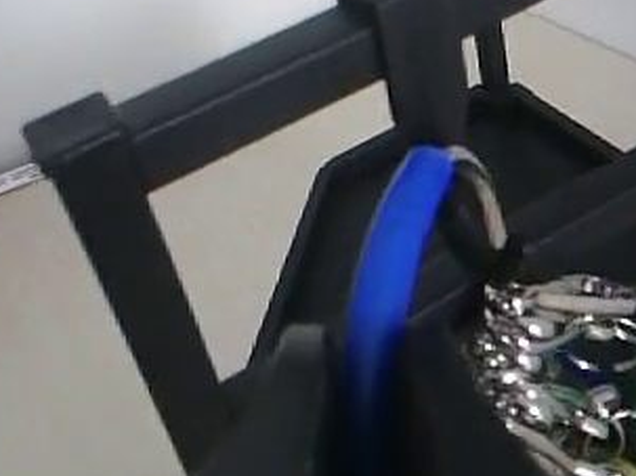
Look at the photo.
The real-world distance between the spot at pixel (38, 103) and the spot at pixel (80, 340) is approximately 222 millimeters.
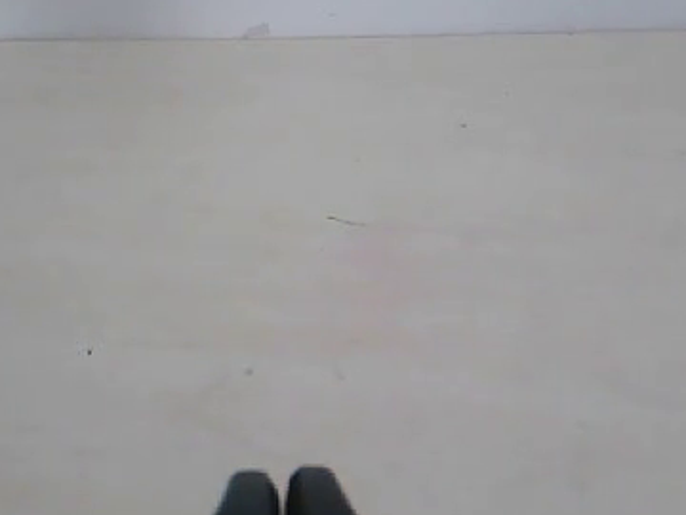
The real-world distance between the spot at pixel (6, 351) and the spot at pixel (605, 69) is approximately 402 millimeters.
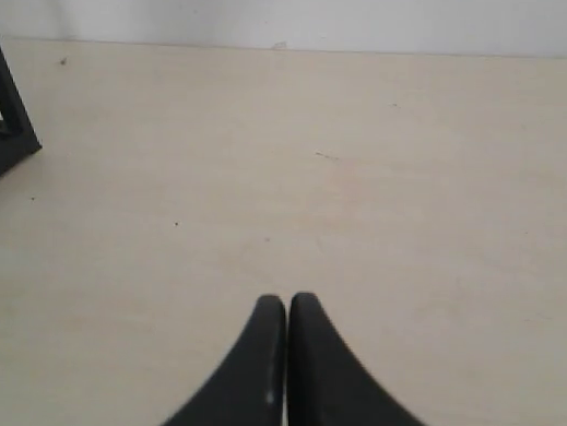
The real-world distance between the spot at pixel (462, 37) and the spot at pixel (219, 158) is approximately 340 millimeters.
